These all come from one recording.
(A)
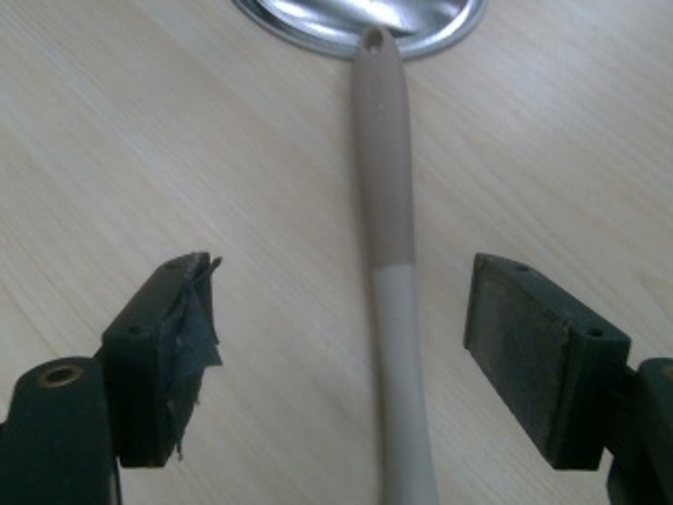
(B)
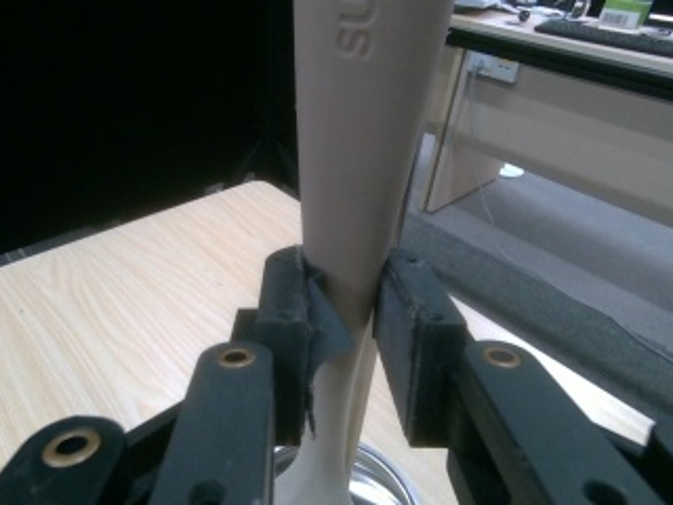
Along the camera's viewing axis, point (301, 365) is 7.6 centimeters out.
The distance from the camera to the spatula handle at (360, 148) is 7.5 centimeters.
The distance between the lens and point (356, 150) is 7.5 centimeters.
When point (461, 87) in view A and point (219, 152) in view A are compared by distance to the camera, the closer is point (219, 152) in view A.
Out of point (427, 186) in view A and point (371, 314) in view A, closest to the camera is point (371, 314) in view A.
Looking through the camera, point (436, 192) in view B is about 208.1 centimeters away.
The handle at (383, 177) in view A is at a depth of 19.0 centimeters.
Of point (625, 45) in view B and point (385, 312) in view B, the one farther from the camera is point (625, 45) in view B.
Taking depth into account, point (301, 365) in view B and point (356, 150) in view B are 3.6 centimeters apart.
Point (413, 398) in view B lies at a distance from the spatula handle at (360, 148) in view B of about 4.3 centimeters.
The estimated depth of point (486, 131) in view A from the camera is 21.6 centimeters.
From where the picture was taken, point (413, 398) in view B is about 7.9 centimeters away.
